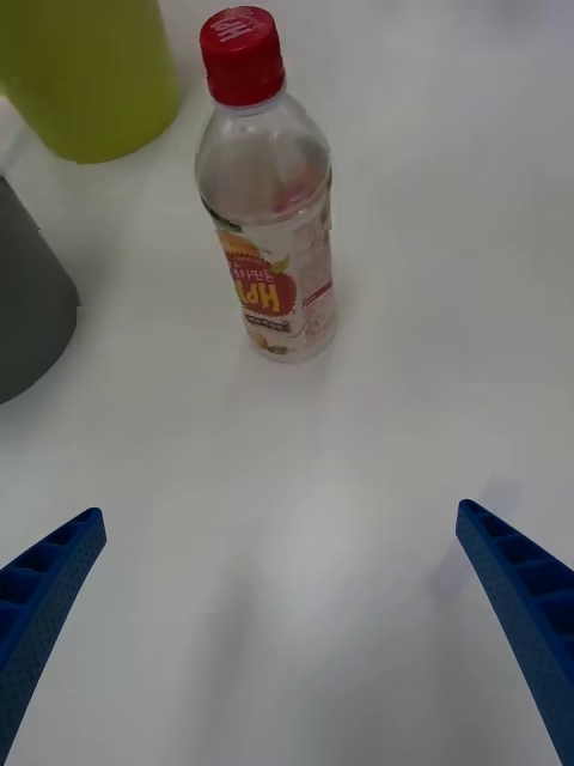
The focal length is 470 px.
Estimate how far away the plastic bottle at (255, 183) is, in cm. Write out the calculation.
Actual span ≈ 6.4 cm
Edges: (198, 185), (330, 181)
Span in the image = √((330 - 198)² + (185 - 181)²) = 132 px
Distance = focal length × actual span / span in the image = 470 × 6.4 / 132 = 22.8 cm
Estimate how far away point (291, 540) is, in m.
0.295
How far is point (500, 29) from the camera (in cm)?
48.9
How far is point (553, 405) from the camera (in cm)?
31.3
